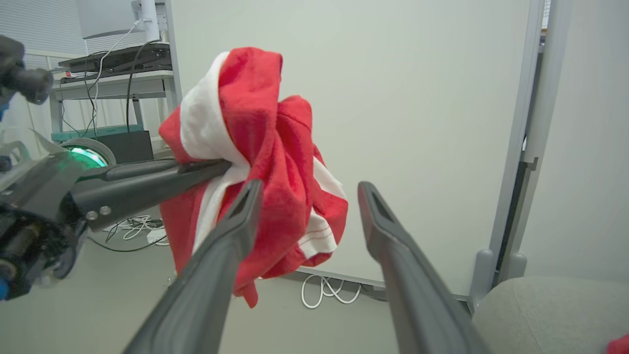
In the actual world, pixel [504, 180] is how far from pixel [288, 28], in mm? 678 millimeters.
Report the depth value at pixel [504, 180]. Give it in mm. 585 millimeters.
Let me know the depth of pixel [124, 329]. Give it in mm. 693 millimeters.
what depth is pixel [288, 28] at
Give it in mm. 637 millimeters.
